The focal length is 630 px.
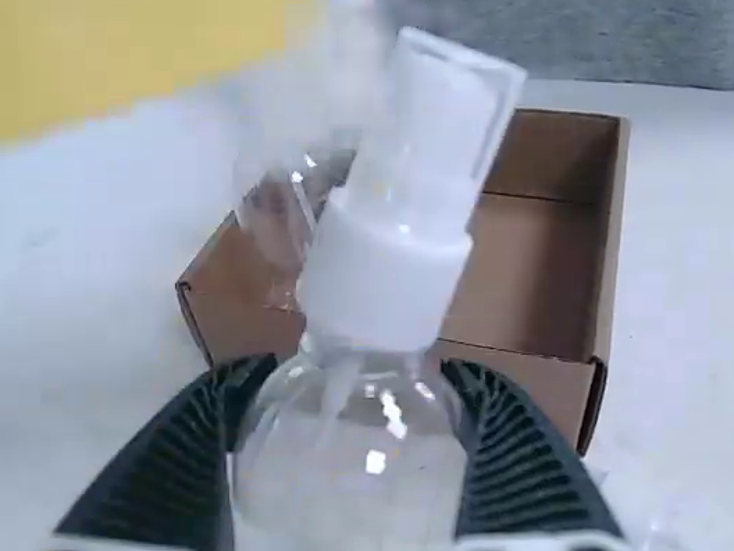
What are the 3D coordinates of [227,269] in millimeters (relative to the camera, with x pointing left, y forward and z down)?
(59, 264, -3)

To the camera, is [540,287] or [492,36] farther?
[492,36]

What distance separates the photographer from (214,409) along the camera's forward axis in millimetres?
107

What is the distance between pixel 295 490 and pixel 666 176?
31.0 centimetres

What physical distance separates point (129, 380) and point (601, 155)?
0.792ft

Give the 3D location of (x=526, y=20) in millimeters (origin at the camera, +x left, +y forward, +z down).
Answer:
(-104, 412, -167)

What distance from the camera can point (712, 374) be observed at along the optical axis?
0.816ft

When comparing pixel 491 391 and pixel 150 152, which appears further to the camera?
pixel 150 152

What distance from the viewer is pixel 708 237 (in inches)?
12.11

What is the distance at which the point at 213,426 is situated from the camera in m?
0.103

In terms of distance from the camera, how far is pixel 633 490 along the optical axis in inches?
8.54

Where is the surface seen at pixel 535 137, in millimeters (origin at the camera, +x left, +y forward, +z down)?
(-84, 312, -69)

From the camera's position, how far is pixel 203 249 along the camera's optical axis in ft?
0.835

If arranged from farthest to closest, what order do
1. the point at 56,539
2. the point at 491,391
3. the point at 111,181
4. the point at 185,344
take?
the point at 111,181 → the point at 185,344 → the point at 491,391 → the point at 56,539

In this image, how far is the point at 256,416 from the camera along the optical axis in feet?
0.366

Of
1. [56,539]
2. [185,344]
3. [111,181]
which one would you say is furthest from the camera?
[111,181]

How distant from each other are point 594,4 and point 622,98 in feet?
0.202

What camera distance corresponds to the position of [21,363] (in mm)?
280

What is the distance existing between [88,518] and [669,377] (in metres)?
0.229

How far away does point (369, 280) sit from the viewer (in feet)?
0.319

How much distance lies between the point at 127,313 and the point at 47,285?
5.3 centimetres

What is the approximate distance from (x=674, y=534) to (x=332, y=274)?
0.561 ft

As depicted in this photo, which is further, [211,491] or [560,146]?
[560,146]
